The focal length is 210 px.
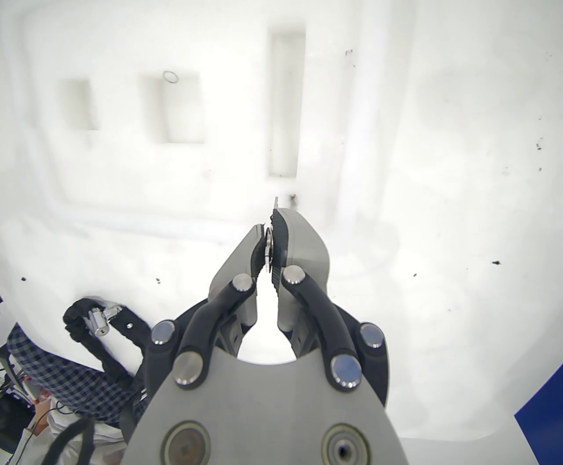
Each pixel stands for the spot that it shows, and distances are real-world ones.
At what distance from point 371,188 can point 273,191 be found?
3.45 inches

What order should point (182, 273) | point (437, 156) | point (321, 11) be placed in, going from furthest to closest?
point (182, 273) → point (437, 156) → point (321, 11)

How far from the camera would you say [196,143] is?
6.53 inches

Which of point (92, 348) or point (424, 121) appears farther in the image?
point (92, 348)

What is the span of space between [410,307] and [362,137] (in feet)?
0.640

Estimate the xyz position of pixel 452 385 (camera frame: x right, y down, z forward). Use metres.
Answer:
(0.246, 0.222, 0.262)

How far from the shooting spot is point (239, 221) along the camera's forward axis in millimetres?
186

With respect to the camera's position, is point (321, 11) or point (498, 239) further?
point (498, 239)

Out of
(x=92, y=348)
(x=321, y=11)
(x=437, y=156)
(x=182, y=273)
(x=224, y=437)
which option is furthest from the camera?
(x=92, y=348)

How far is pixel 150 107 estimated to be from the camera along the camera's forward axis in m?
0.159

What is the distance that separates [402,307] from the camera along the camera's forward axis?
227 mm

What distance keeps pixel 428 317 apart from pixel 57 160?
16.45 inches

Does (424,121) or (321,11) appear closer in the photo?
(321,11)

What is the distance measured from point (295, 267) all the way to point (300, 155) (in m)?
0.098

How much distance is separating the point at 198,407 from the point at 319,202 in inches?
5.69

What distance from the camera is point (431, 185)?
0.172m

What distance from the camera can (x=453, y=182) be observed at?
0.168 metres

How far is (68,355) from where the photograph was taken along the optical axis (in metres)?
0.441

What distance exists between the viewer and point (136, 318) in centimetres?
31.5

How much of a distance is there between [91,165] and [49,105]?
2.44 inches

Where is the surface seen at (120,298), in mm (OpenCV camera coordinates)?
(-235, 113, 313)

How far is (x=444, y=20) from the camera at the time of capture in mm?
126

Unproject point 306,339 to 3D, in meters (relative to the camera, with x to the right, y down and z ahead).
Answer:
(0.012, 0.042, 0.076)
